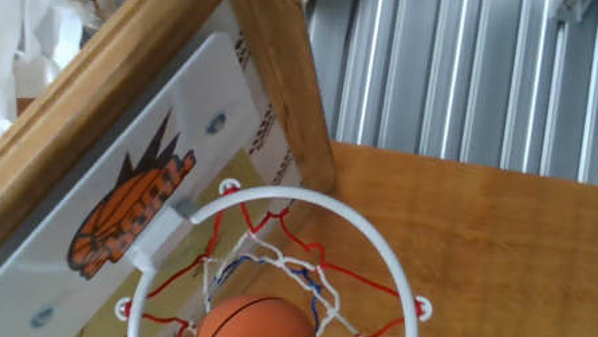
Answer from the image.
**Question:** Am I right that the surface at (132, 224) is closer to the camera than the surface at (498, 287), or not?
**Answer:** Yes

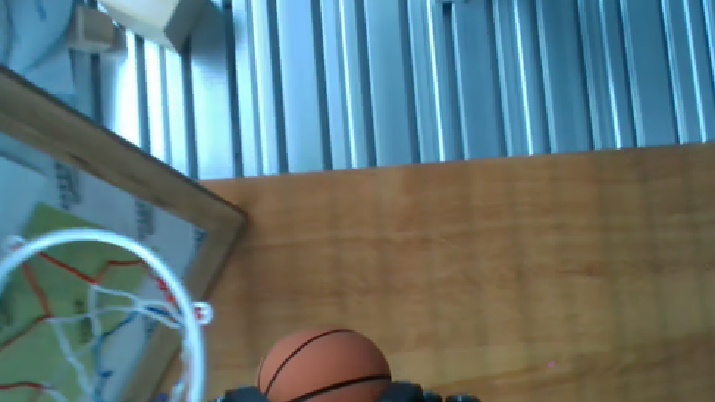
**Question:** Am I right that the surface at (57, 236) is closer to the camera than the surface at (391, 90), or not?
**Answer:** Yes

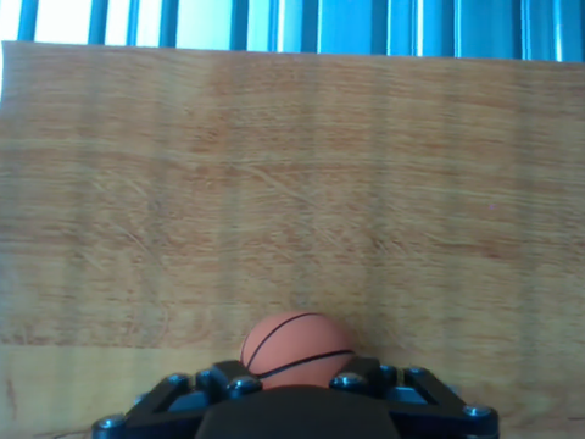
**Question:** Am I right that the surface at (184, 420) is closer to the camera than the surface at (371, 260), or not?
**Answer:** Yes

